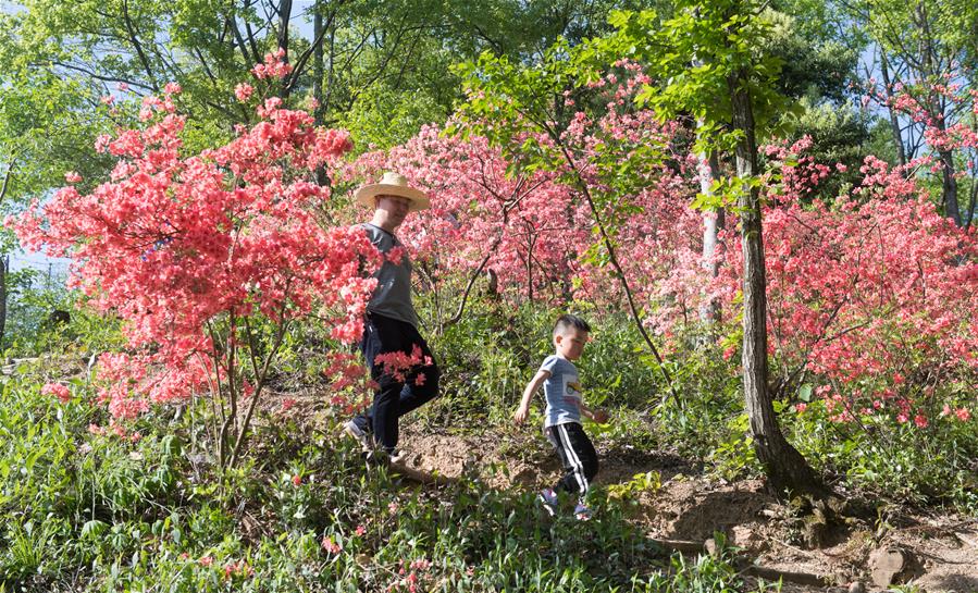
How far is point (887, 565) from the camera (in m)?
3.789
